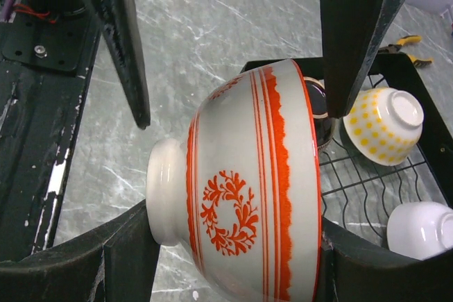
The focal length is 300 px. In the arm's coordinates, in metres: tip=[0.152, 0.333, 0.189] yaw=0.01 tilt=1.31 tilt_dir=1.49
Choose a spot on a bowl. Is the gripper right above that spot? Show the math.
Bowl: at (232, 180)
Where the gripper would land: (227, 202)
Offset right in the image: about -0.016 m
Offset up in the image: about -0.011 m, after correcting for the viewing angle (in raw pixels, the point is above the landing spot)
Image right, in the arm's axes = (cos(yaw), sin(yaw)) = (cos(0.01), sin(0.01)) = (1.000, 0.010)
Image up, in the arm's axes = (-sin(yaw), cos(yaw)) = (-0.010, 1.000)
Move = offset right * image right + offset up * image up = -0.016 * (1.000, 0.010) + (-0.011) * (-0.010, 1.000) = (-0.016, -0.011) m
New position = tip + move = (0.152, 0.333) + (-0.016, -0.011) = (0.136, 0.322) m
Distance to move = sqrt((-0.016)^2 + (-0.011)^2) = 0.019 m
Lined up (within 0.02 m)? 0.019 < 0.02, so yes
